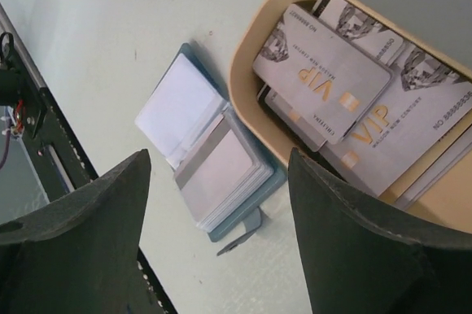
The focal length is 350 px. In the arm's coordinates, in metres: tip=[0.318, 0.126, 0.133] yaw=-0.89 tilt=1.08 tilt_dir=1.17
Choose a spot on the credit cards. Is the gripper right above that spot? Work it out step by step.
Credit cards: pixel (317, 73)
Where the gripper would land: (322, 145)
Offset right in the picture ≈ -0.002 m
Offset up in the picture ≈ 0.045 m
Picture right, in the arm's axes = (cos(yaw), sin(yaw)) = (cos(-0.89), sin(-0.89)) = (0.629, -0.777)
Picture up, in the arm's axes = (-sin(yaw), cos(yaw)) = (0.777, 0.629)
Move = offset right · picture right + offset up · picture up = -0.002 · (0.629, -0.777) + 0.045 · (0.777, 0.629) = (0.034, 0.030) m
Goal = tip + move = (0.318, 0.126) + (0.034, 0.030) = (0.352, 0.156) m
Distance to move = √(0.034² + 0.030²) = 0.045 m
Lined up (within 0.02 m)? 0.045 ≥ 0.02, so no
